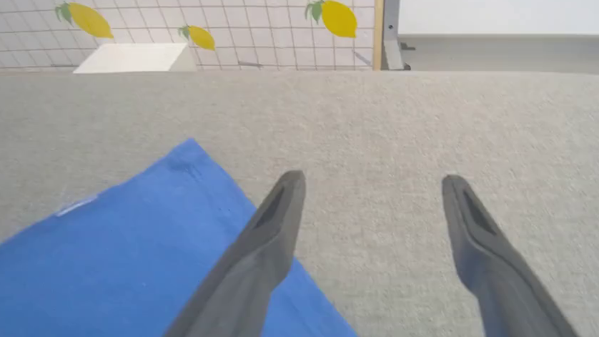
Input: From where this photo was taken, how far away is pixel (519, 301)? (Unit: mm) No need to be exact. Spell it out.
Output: sixty-three millimetres
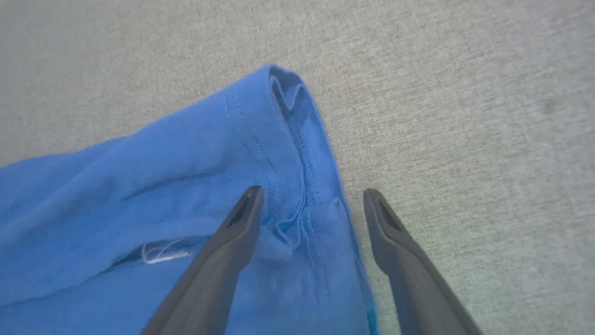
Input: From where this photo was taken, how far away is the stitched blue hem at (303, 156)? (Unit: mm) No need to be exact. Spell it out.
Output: one hundred fifteen millimetres
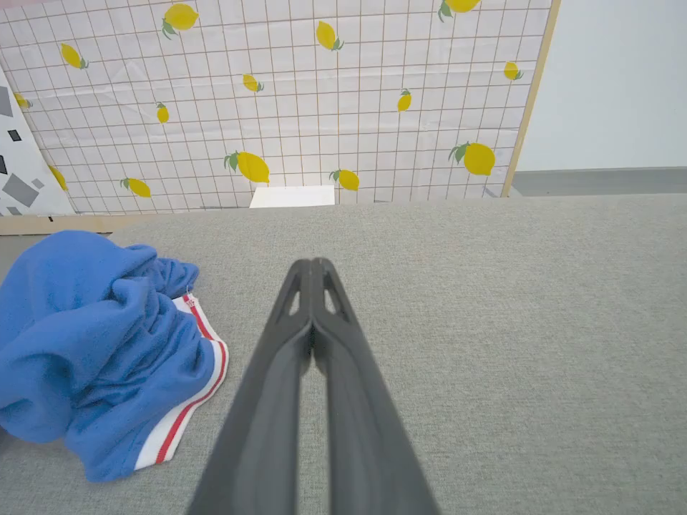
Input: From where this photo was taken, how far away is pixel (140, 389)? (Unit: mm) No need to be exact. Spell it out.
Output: one hundred ninety-eight millimetres
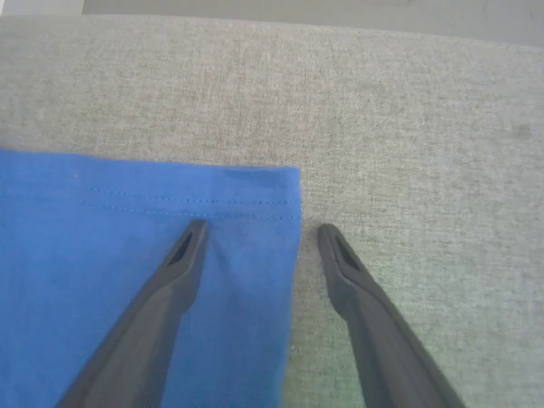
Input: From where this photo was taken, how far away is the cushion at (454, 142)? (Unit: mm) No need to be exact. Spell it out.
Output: one hundred twenty-eight millimetres
